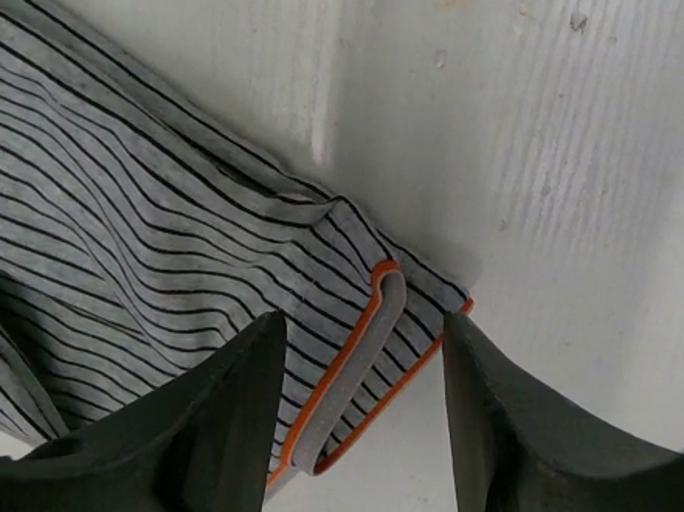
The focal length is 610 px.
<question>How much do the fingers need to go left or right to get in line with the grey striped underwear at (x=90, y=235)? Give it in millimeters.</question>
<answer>left: 81 millimeters</answer>
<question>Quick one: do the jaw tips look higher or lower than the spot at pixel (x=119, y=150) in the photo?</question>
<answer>lower</answer>
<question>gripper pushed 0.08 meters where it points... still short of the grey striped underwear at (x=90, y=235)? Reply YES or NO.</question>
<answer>NO</answer>
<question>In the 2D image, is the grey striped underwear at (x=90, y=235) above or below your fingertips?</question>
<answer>above</answer>
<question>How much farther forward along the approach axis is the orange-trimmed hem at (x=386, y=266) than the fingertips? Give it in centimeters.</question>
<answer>1.7 centimeters</answer>
